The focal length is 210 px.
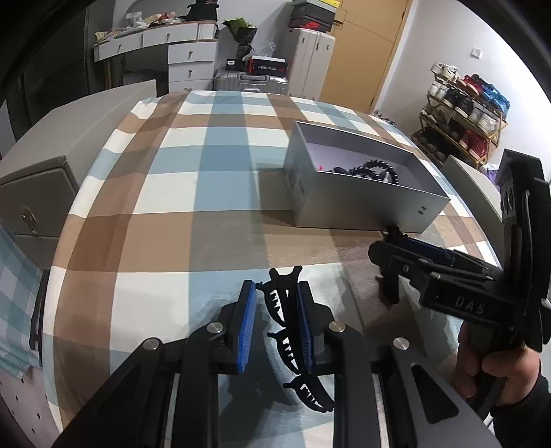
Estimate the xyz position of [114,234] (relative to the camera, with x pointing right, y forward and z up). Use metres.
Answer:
(-0.150, 0.155, 0.001)

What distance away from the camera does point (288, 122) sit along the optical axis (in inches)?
14.02

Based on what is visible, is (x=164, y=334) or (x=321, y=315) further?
(x=164, y=334)

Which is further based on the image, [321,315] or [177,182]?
[177,182]

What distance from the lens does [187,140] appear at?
0.868 ft

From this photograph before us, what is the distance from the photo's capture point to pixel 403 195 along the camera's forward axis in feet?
0.57

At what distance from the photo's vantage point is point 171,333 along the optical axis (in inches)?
4.77

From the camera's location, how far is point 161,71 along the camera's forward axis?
1165mm

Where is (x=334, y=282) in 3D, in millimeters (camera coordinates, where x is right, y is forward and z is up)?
(49, 170, -39)

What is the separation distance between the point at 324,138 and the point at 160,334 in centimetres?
25.0

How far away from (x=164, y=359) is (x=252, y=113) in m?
0.41

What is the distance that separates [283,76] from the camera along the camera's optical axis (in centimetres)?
108.2

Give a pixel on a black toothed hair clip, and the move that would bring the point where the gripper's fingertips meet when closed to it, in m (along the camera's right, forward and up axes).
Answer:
(293,331), offset (0.010, -0.022, -0.018)

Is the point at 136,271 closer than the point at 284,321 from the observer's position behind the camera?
No

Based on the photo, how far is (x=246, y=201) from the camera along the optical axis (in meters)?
0.21

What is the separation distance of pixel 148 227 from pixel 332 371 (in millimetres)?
180

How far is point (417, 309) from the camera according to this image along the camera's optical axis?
0.17 m

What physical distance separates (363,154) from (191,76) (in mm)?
1531
